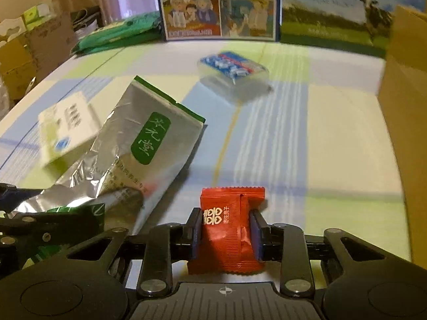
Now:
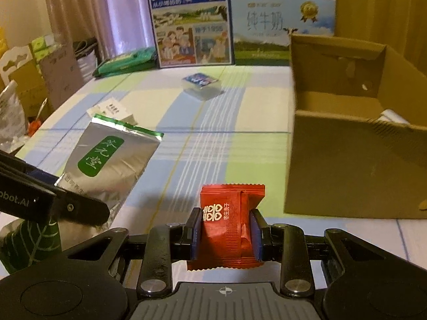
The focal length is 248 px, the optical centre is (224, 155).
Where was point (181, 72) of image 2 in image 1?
[198, 48]
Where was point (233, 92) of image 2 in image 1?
[289, 94]
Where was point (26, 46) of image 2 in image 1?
[19, 18]
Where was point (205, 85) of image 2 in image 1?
[243, 77]
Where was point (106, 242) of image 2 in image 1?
on the gripper
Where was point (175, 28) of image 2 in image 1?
out of view
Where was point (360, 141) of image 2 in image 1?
out of view
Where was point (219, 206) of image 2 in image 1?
moved
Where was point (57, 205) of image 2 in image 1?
on the gripper
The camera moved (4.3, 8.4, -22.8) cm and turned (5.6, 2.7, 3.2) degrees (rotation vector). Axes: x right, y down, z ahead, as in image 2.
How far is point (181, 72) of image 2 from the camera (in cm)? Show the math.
Same point in image 1: (198, 48)
Lens distortion: too large to triangulate
Depth by eye ≈ 65.0 cm
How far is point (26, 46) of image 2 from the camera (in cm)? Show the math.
Same point in image 1: (19, 18)
Lens distortion: too large to triangulate
Depth by eye ≈ 111.5 cm
